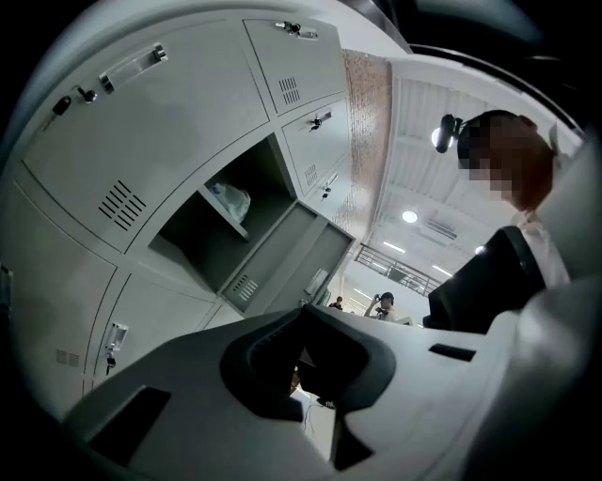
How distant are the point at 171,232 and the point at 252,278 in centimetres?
47.6

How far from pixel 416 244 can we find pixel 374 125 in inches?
190.14

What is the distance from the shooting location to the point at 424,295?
4.055 meters

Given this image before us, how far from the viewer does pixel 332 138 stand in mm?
512

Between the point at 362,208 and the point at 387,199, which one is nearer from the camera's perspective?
the point at 362,208

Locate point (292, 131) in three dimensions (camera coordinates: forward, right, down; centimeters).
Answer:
(35.3, -3.0, -31.7)

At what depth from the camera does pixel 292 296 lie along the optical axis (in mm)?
422

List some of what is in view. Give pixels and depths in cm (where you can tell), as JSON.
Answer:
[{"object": "person", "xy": [384, 302]}, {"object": "bag", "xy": [229, 200], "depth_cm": 41.5}]

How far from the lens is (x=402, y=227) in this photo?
15.302 ft

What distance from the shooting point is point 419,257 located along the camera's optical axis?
16.080ft

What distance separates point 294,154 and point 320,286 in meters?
0.424

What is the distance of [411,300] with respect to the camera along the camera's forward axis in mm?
4076

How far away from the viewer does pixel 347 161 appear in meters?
0.702

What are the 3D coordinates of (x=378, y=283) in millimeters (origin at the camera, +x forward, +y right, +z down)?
(4481, 2649, 1516)

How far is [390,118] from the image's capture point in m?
2.365

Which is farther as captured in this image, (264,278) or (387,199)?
(387,199)

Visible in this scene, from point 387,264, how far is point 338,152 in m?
5.376

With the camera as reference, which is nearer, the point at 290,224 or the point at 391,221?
the point at 290,224
